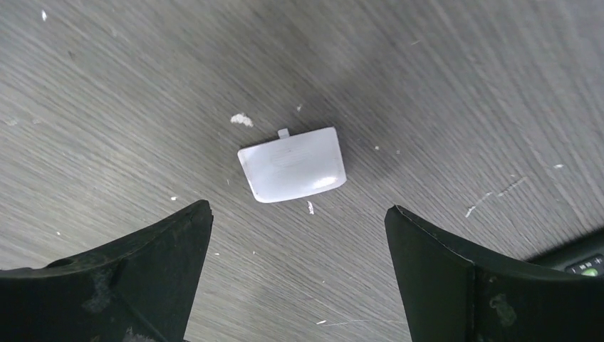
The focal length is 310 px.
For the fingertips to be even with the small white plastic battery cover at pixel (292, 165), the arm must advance 2 centimetres.
